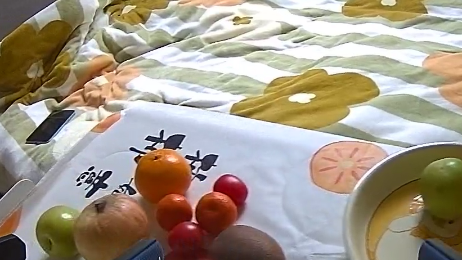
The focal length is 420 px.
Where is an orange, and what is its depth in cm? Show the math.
Position in the image: (161, 172)
Edge pixels: (134, 183), (190, 165)
Apparent size = √((190 - 134)² + (183 - 165)²) = 59 px
Actual size ≈ 6.1 cm
Distance from the camera = focal length · actual size / apparent size = 420 · 6.1 / 59 = 43.4 cm
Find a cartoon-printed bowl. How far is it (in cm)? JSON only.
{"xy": [386, 225], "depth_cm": 36.3}
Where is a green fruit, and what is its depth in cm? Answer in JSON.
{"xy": [449, 180], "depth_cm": 33.6}
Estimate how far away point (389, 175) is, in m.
0.388
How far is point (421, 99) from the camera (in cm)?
80.8
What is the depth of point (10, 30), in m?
1.173
